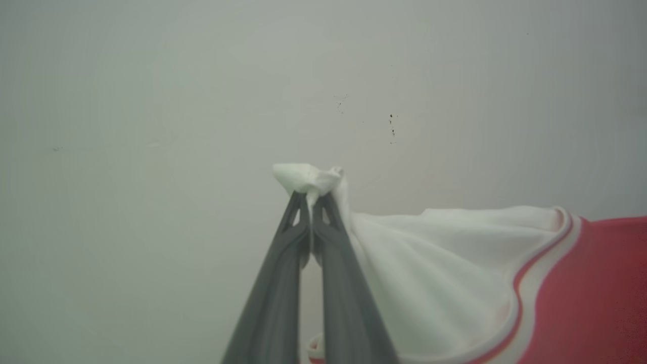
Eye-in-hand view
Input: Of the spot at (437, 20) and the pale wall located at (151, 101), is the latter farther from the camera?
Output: no
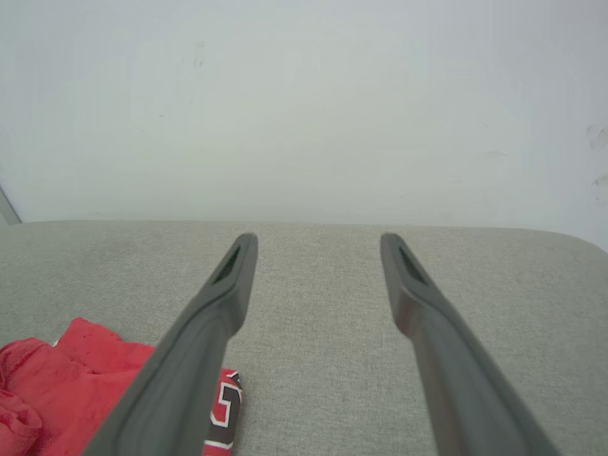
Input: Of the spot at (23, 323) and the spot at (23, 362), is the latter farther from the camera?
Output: no
